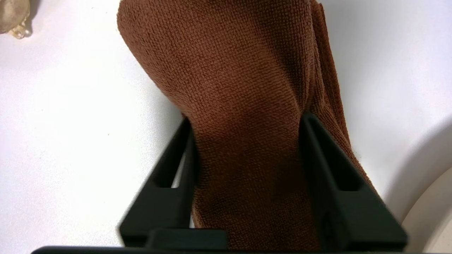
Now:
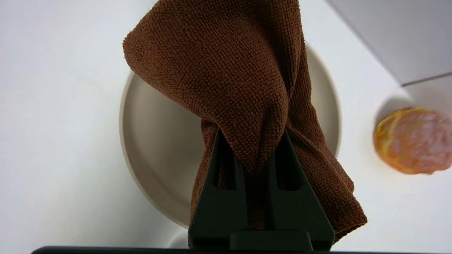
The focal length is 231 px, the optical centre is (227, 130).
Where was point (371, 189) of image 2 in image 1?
out of view
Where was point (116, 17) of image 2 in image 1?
[403, 57]
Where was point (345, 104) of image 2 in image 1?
out of view
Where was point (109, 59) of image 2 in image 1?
[373, 115]
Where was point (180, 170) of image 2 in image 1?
out of view
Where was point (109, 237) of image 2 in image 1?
out of view
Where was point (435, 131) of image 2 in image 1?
out of view
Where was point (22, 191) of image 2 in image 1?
out of view
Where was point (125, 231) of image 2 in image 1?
out of view
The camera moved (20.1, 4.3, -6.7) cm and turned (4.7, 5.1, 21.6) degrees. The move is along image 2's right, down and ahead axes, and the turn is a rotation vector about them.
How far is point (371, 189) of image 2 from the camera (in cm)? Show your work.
In image 1: out of view, so can't triangulate
Estimated depth ≈ 28.9 cm
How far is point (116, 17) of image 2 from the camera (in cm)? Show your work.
In image 1: (403, 57)
Lens distortion: small
Without the rotation = (403, 57) rotated by (-4.7, -5.1, -21.6) degrees = (336, 30)
Disparity in x = 336 − 116 = 220 px
Pixels from centre = 336 − 227 = 109 px
Depth = (focal length × move right − pixels from centre × move ahead) / disparity = (231 × 20.1 − 109 × (-6.7)) / 220 = (4643.1 − (-730.3)) / 220 = 5373.4 / 220 = 24.4 cm
